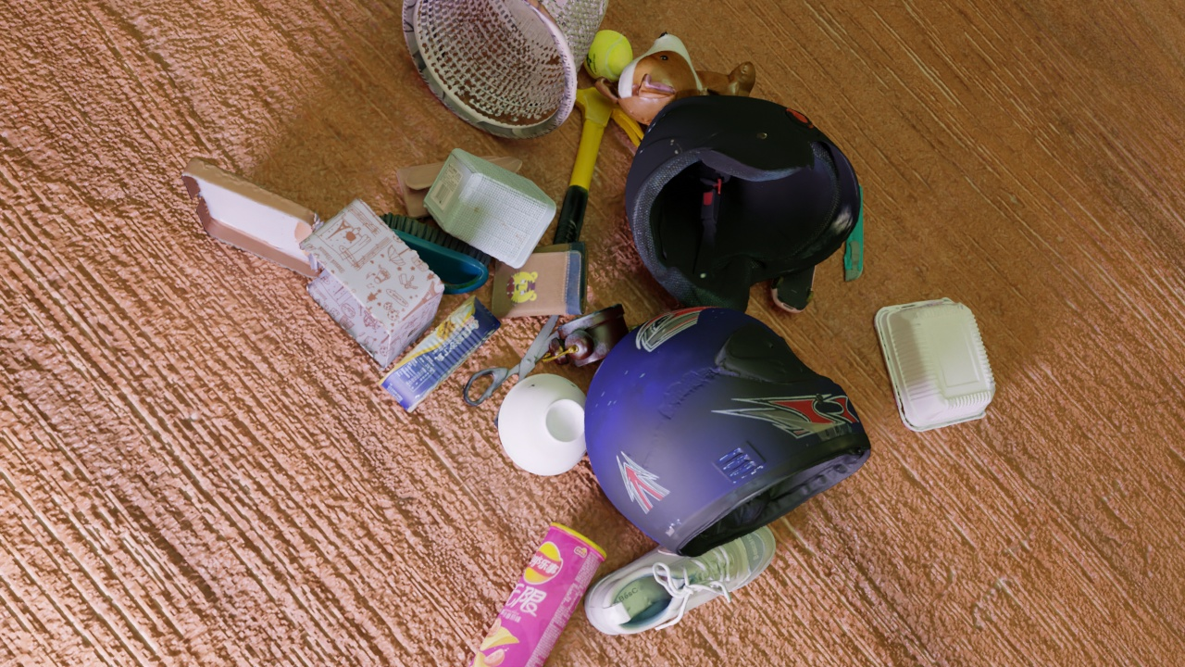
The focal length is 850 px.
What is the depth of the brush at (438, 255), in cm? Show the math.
Edges: (381, 217), (488, 275)
Real size parallel to the image plane ≈ 14.0 cm
Size in the image = √((488 − 381)² + (275 − 217)²) = 122 px
Depth = focal length × real size ÷ size in the image = 850 × 14.0 ÷ 122 = 97.5 cm
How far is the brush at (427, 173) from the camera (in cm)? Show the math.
Edges: (399, 187), (521, 167)
Real size parallel to the image plane ≈ 14.7 cm
Size in the image = √((521 − 399)² + (187 − 167)²) = 124 px
Depth = focal length × real size ÷ size in the image = 850 × 14.7 ÷ 124 = 100.8 cm
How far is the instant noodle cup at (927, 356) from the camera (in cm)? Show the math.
Edges: (919, 301), (954, 424)
Real size parallel to the image plane ≈ 17.1 cm
Size in the image = √((954 − 919)² + (424 − 301)²) = 128 px
Depth = focal length × real size ÷ size in the image = 850 × 17.1 ÷ 128 = 113.6 cm
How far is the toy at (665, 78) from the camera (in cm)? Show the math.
Edges: (611, 101), (748, 62)
Real size parallel to the image plane ≈ 18.1 cm
Size in the image = √((748 − 611)² + (101 − 62)²) = 142 px
Depth = focal length × real size ÷ size in the image = 850 × 18.1 ÷ 142 = 108.3 cm
